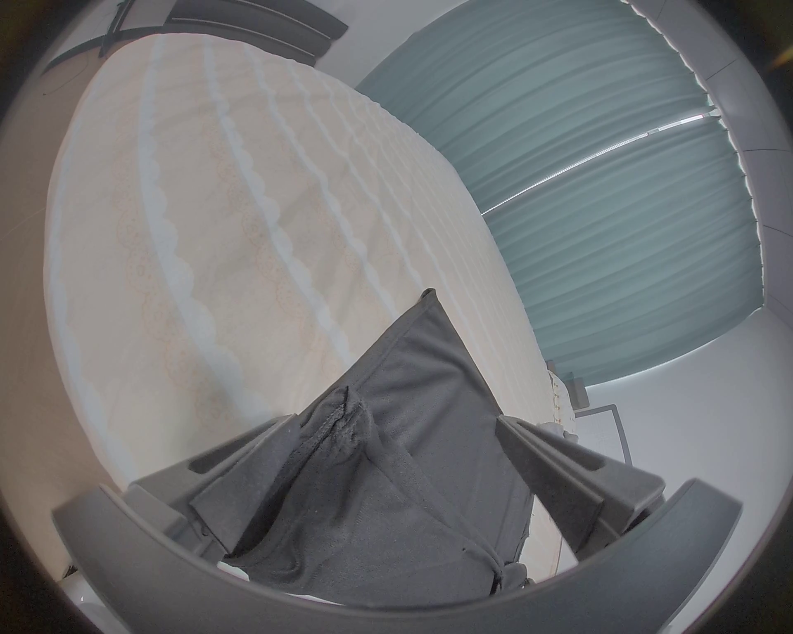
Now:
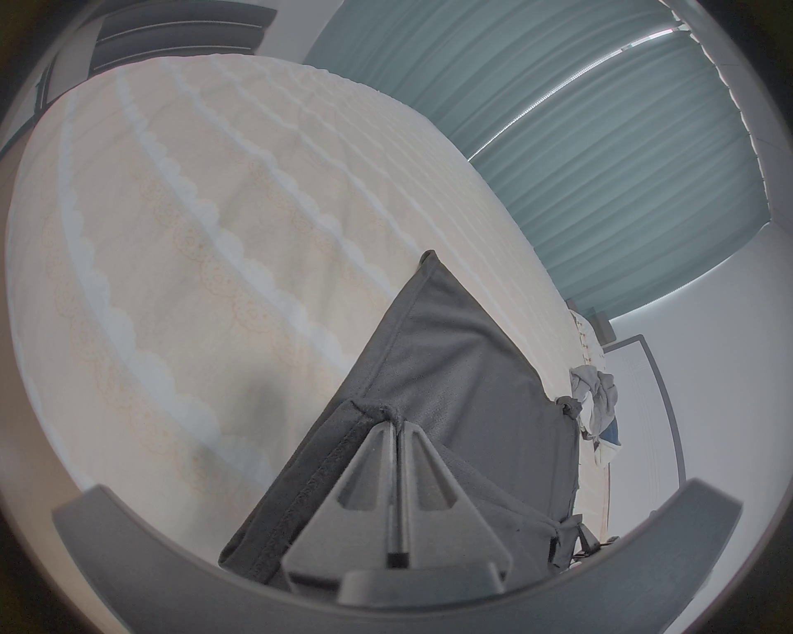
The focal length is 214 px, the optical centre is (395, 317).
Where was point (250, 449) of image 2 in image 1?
[262, 404]
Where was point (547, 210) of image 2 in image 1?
[544, 274]
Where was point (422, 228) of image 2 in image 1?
[429, 268]
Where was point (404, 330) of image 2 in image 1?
[399, 347]
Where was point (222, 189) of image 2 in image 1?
[284, 194]
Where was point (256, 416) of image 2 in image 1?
[274, 379]
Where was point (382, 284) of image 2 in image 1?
[388, 306]
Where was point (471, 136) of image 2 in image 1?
[490, 192]
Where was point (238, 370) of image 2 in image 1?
[269, 340]
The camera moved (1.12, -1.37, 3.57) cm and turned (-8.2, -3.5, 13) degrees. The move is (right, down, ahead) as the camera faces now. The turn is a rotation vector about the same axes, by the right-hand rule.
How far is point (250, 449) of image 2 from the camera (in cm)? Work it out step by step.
Same point in image 1: (262, 404)
Lens distortion: too large to triangulate
Estimated depth ≈ 7.8 cm
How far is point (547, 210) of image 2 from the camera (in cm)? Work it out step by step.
Same point in image 1: (544, 274)
Lens distortion: too large to triangulate
Estimated depth ≈ 116.1 cm
